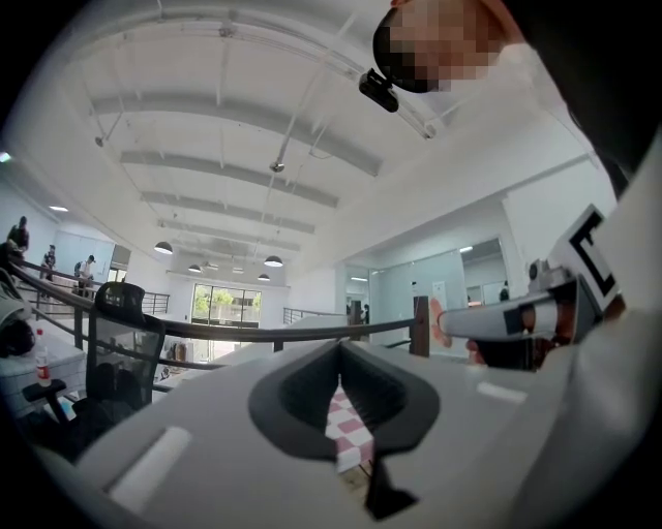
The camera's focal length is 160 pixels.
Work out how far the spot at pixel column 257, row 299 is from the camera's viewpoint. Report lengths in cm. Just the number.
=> 544
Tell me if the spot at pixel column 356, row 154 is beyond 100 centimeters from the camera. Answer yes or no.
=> Yes.
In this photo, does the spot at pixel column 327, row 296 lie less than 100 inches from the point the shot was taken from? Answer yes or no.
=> No.
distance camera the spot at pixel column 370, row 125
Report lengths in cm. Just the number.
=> 179
